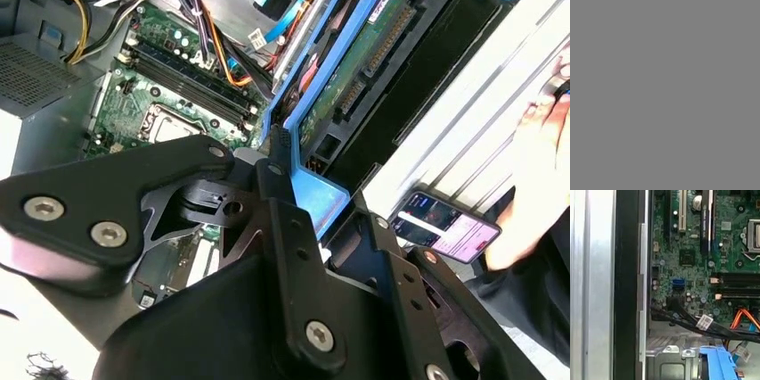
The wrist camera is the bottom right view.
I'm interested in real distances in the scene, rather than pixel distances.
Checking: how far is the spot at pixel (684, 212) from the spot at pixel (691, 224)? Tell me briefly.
They're about 1.9 cm apart.
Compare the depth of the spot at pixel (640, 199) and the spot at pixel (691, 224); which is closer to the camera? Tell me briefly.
Closer: the spot at pixel (640, 199)
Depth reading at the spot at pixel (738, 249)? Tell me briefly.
41.1 cm from the camera.
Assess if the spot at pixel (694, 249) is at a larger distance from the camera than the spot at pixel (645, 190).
Yes.
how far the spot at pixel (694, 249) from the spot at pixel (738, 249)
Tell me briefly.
roughly 6.0 cm
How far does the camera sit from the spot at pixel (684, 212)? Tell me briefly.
41.4 cm or so.
